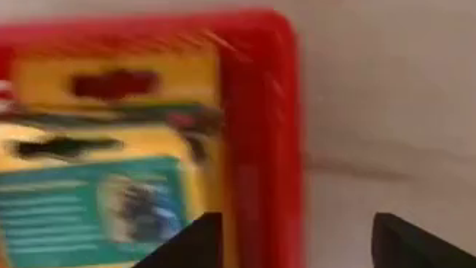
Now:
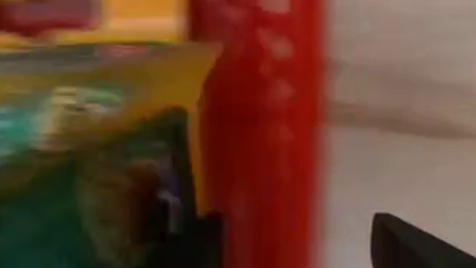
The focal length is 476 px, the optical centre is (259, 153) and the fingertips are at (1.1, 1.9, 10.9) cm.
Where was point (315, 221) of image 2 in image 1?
[299, 242]
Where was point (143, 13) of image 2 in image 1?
[186, 83]
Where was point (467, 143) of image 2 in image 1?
[402, 184]
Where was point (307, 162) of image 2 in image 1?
[291, 198]
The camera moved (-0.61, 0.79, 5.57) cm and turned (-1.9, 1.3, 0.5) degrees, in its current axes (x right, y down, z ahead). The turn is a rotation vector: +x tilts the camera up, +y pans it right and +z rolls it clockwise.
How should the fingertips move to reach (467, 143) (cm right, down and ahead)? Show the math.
Match in image 1: (402, 184)
Lens distortion: small
With the camera's turn undone = (402, 184) rotated by (1.9, -1.3, -0.5) degrees = (390, 167)
Shift in x = 390 - 467 = -77 px
Pixels from centre = 390 - 259 = 131 px
Depth = (focal length * move right - pixels from centre * move ahead) / shift = (476 * (-0.61) - 131 * 5.57) / (-77) = (-290.36 - 729.67) / (-77) = -1020.03 / (-77) = 13.2 cm
Right of the camera = (x - centre x) * depth / focal length = (467 - 259) * 13.2 / 476 = 5.8 cm
Down from the camera = (y - centre y) * depth / focal length = (143 - 153) * 13.2 / 476 = -0.3 cm
From the fingertips = (right, down, depth) - fingertips = (5.8, -0.3, 13.2) - (1.1, 1.9, 10.9) = (4.7, -2.2, 2.3) cm
Between the fingers? no
